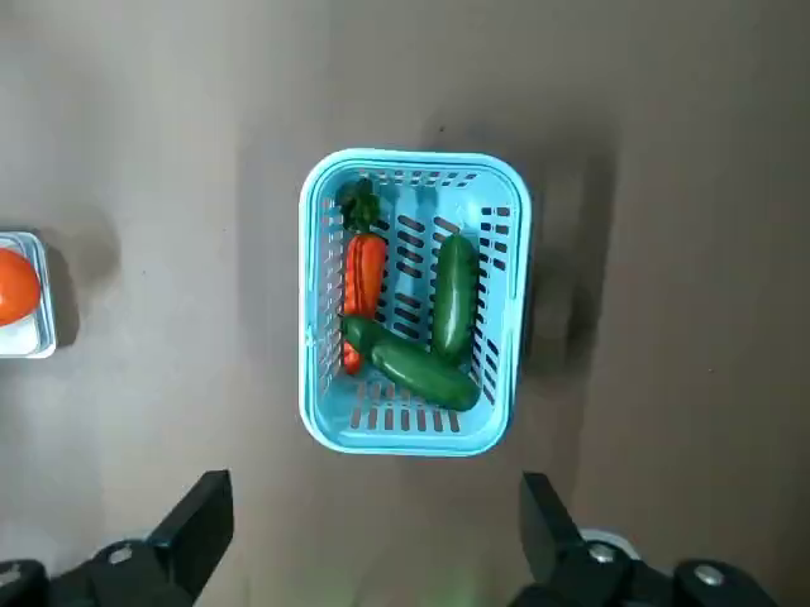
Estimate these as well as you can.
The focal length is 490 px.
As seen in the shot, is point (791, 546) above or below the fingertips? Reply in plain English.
In the shot, point (791, 546) is below the fingertips.
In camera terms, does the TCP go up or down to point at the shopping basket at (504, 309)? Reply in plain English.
Up.
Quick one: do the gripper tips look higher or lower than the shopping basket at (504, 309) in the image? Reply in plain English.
The gripper tips are lower in the image.
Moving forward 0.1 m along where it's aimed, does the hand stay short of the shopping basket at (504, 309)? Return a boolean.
True
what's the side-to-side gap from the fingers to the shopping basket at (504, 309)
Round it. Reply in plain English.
About 0.10 m to the right.
